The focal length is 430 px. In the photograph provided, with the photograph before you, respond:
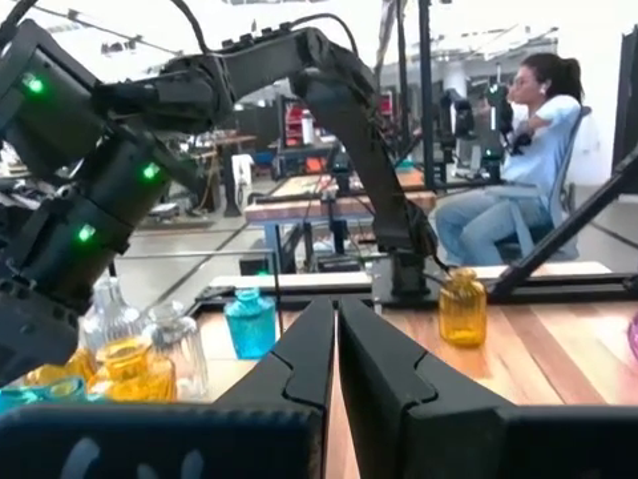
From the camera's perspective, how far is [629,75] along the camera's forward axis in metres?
3.46

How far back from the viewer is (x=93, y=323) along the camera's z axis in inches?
16.69

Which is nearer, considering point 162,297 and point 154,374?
point 154,374

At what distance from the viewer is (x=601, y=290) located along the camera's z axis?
0.68 meters

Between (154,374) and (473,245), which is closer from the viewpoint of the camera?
(154,374)

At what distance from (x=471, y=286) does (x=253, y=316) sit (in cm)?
29.1

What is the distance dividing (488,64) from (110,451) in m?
5.22

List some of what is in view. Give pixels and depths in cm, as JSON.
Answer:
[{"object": "person", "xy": [524, 159], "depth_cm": 192.8}]

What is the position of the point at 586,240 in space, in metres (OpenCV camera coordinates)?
(2.063, 0.006, 3.396)

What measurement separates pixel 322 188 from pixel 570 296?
1.44 metres

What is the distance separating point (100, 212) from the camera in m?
0.28

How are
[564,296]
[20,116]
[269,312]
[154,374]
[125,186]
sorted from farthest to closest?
[564,296] → [269,312] → [154,374] → [125,186] → [20,116]

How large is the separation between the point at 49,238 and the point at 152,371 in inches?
5.75

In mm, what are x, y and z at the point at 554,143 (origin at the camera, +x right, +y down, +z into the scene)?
(1005, -411, 1877)

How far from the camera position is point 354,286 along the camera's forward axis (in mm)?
776

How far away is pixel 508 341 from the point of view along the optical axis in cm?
58.8

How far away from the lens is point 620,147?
142.95 inches

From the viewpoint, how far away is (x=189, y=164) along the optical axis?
31.8cm
